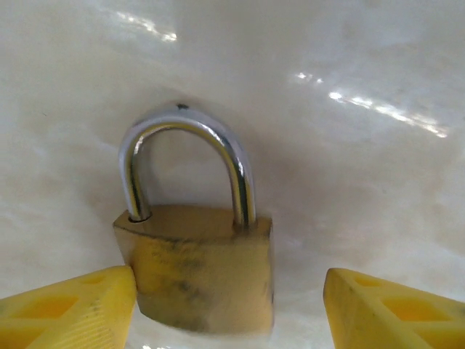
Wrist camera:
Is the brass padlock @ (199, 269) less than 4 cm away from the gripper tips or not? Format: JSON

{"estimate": true}

